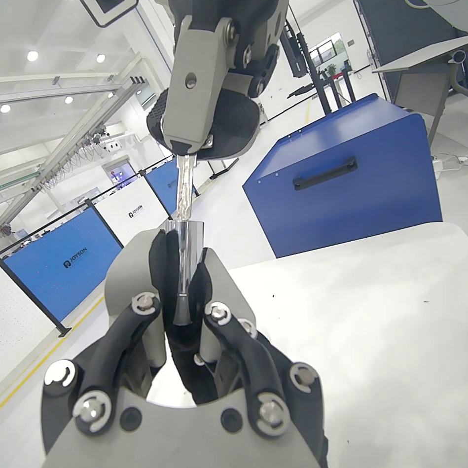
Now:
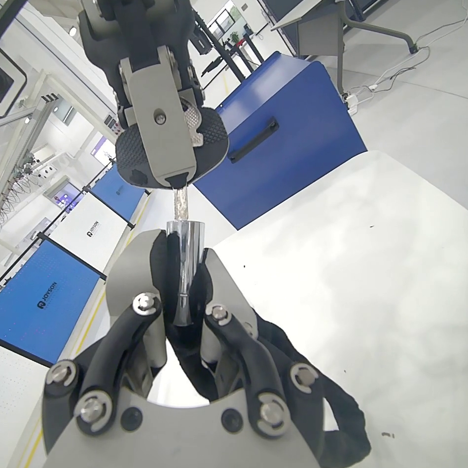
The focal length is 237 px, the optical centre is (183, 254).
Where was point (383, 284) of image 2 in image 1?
[420, 366]
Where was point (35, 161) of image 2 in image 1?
[106, 133]
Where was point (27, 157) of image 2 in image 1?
[99, 128]
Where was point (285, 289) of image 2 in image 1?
[310, 333]
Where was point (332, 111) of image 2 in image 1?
[417, 170]
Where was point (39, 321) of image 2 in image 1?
[60, 278]
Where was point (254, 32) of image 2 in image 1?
[353, 70]
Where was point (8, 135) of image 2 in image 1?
[89, 103]
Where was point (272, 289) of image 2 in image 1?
[296, 329]
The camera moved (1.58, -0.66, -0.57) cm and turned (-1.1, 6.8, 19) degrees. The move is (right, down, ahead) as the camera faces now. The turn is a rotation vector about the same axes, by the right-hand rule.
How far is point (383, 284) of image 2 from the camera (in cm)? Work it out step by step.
Same point in image 1: (420, 366)
Lens distortion: too large to triangulate
Depth: about 32.2 cm
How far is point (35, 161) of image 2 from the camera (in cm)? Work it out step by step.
Same point in image 1: (106, 133)
Lens distortion: too large to triangulate
Depth: about 582.8 cm
